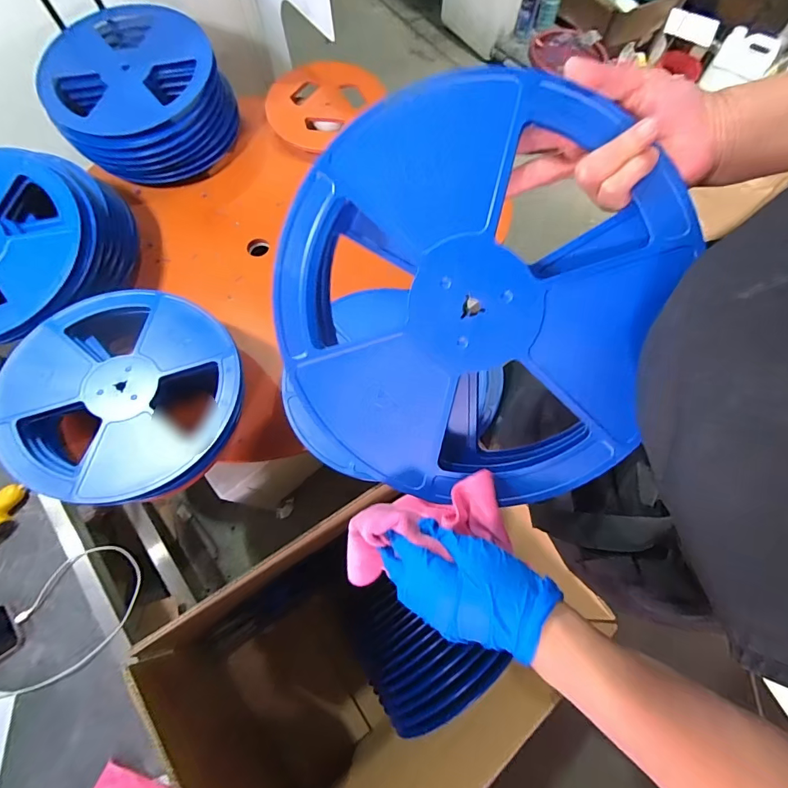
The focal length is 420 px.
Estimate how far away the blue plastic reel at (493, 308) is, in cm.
33.3
